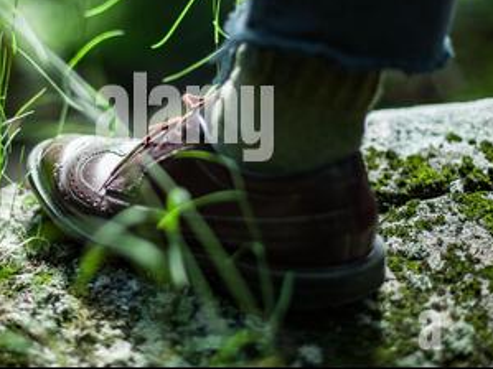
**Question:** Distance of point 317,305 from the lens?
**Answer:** approx. 95.9 centimetres

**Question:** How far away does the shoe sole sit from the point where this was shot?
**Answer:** approx. 95.0 centimetres

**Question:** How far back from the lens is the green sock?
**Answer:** approx. 93.1 centimetres

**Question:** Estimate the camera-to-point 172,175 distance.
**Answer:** approx. 100.0 centimetres

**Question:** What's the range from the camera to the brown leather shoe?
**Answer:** approx. 95.0 centimetres

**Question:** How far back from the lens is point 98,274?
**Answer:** approx. 103.8 centimetres

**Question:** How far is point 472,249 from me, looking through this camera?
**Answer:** approx. 104.3 centimetres

